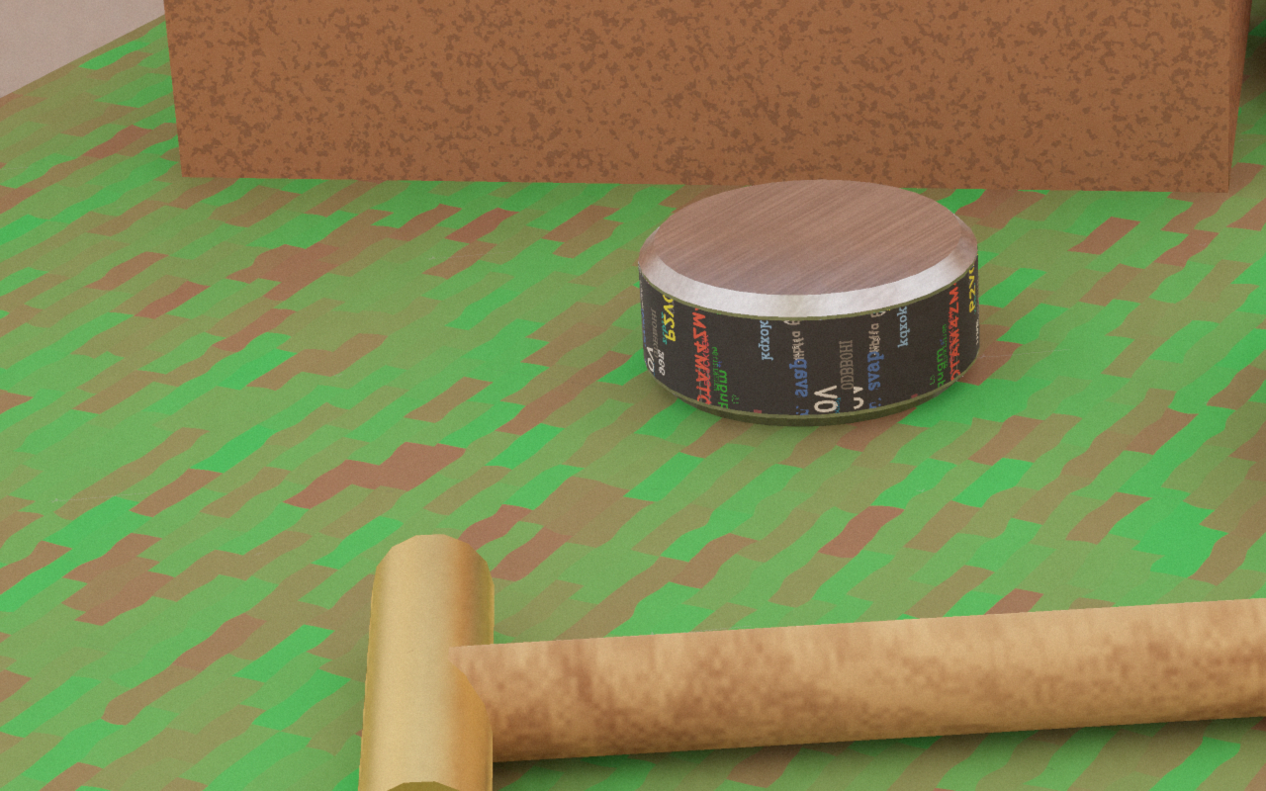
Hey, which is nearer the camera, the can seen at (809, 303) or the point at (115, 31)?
The can seen at (809, 303).

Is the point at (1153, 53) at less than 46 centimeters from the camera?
No.

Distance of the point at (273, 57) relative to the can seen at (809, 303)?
23.9 centimeters.

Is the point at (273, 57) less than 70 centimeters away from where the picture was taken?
No.

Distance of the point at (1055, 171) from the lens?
113.5 centimeters.

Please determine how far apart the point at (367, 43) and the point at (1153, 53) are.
22.1 centimeters.

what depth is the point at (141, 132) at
121.9 centimeters.

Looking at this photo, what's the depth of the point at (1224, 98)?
111.7 centimeters.

